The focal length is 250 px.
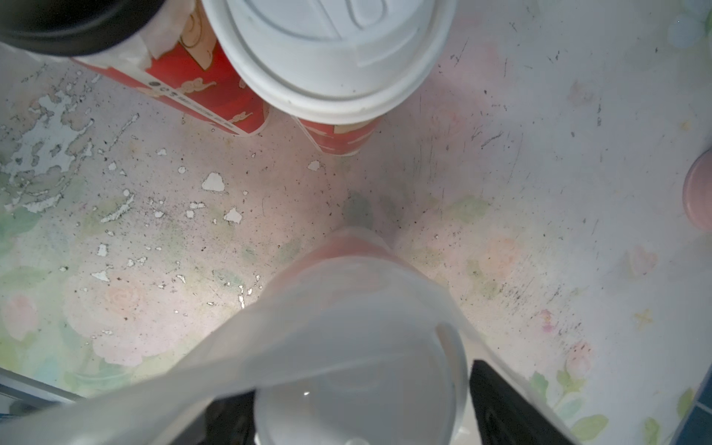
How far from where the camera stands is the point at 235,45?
0.268ft

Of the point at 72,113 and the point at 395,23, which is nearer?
the point at 395,23

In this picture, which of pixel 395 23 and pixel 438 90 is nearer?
pixel 395 23

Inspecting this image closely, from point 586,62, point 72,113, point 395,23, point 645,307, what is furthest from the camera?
point 645,307

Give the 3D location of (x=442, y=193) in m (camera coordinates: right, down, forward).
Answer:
(0.090, -0.037, 0.269)

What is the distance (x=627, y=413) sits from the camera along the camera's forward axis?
314 millimetres

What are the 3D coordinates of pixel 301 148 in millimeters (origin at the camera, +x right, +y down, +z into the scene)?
(-59, -78, 253)

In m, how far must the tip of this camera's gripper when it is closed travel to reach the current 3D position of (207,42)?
0.150

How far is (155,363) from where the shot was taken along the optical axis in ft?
0.860

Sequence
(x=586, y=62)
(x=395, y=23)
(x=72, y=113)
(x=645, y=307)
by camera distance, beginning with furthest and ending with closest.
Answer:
(x=645, y=307)
(x=586, y=62)
(x=72, y=113)
(x=395, y=23)

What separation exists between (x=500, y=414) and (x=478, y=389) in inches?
0.58

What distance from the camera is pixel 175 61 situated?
0.108m

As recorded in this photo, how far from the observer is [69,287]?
249 mm

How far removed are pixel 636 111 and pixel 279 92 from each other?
395 millimetres

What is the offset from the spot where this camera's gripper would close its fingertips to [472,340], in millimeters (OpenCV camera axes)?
(129, 67, 192)

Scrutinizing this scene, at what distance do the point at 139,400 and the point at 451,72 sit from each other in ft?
1.463

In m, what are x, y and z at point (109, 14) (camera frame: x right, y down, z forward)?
(-0.081, -0.065, 0.081)

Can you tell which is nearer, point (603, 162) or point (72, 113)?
point (72, 113)

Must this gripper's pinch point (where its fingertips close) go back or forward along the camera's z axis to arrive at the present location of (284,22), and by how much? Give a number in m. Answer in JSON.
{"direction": "back", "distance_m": 0.020}

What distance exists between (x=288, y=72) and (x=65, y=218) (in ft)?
1.023

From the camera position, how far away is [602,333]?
301 millimetres

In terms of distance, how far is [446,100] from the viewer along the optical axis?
26.0cm

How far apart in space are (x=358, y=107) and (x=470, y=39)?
0.248 meters

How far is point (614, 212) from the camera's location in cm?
28.7

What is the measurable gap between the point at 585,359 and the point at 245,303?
403mm

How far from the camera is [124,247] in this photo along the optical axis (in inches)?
9.83

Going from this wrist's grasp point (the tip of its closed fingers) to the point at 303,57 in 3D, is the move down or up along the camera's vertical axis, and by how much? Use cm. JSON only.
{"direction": "up", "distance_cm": 10.0}
